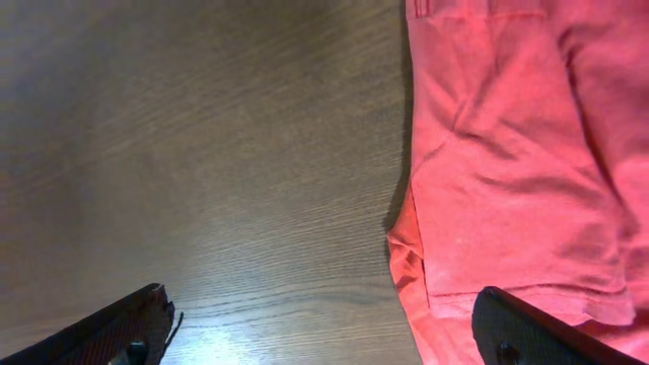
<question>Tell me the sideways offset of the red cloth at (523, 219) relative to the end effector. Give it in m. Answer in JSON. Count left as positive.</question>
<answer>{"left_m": -0.122}</answer>
